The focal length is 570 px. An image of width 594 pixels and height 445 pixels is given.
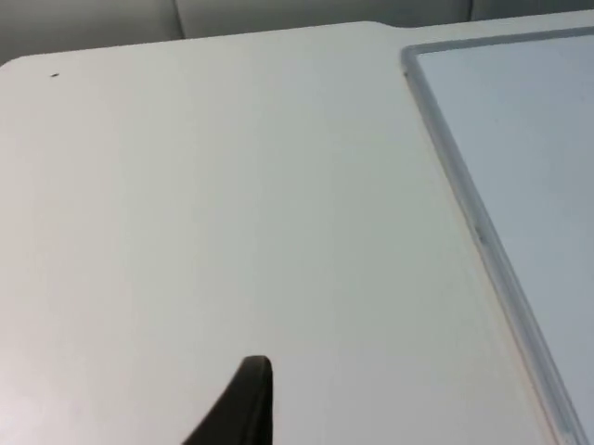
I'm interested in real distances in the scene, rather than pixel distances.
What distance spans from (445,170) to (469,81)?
0.482 feet

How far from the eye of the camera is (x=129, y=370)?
0.42m

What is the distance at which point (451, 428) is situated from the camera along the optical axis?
1.260 feet

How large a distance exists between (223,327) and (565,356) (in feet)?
0.83

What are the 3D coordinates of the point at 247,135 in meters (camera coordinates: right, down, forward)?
(-0.055, -0.102, 0.594)

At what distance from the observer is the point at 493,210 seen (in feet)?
1.66

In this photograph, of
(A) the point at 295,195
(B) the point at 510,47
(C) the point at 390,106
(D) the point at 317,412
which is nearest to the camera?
(D) the point at 317,412

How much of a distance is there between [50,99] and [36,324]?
0.31 meters

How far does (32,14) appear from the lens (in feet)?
2.40

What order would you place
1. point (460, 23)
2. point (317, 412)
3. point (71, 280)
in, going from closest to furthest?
point (317, 412), point (71, 280), point (460, 23)

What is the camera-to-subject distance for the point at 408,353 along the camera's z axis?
422 mm

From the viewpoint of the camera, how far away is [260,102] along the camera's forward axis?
63.1cm

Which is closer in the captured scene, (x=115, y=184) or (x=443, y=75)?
(x=115, y=184)

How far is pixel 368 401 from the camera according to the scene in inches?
15.71

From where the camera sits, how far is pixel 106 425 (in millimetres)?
396

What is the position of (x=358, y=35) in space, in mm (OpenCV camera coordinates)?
(73, -245, 711)

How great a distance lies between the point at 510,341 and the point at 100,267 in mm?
336

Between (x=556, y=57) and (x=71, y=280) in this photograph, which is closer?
(x=71, y=280)

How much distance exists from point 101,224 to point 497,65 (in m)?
0.46

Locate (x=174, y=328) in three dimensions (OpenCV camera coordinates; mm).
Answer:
(-98, 75, 445)

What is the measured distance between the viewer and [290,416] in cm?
39.5

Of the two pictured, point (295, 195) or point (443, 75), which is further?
point (443, 75)

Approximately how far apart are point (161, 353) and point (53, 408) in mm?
81
